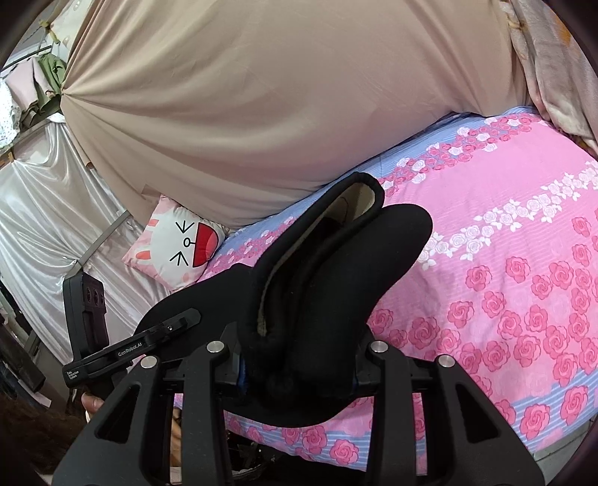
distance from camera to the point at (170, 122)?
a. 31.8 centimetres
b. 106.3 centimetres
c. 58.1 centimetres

c.

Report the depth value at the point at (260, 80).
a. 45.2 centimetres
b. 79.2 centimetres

a.

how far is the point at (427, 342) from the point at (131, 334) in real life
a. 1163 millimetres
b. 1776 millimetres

a.

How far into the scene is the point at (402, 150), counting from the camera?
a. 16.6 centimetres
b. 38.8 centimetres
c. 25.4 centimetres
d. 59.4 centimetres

d.

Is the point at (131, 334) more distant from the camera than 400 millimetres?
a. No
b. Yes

b.

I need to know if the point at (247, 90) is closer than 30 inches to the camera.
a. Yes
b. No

a.

